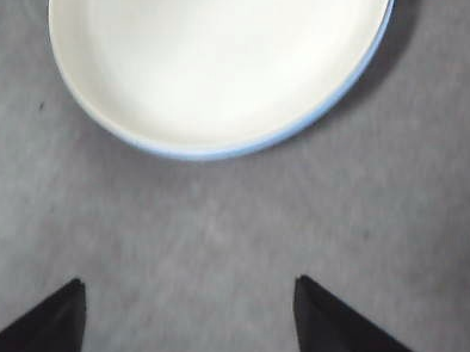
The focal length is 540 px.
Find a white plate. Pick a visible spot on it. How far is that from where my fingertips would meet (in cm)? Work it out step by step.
Where the fingertips would meet: at (191, 295), depth ≈ 12.3 cm
White plate: at (218, 10), depth ≈ 33.3 cm
Ahead = object depth − fingertip depth = 33.3 − 12.3 = 21.0 cm
Right of the fingertips ≈ 1.9 cm
Down from the fingertips ≈ -12.6 cm
Distance = √(ahead² + right² + down²) = √(21.0² + 1.9² + (-12.6)²) = 24.6 cm
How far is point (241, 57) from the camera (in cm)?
31.9
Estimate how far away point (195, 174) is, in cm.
32.2
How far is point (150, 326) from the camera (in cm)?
30.9
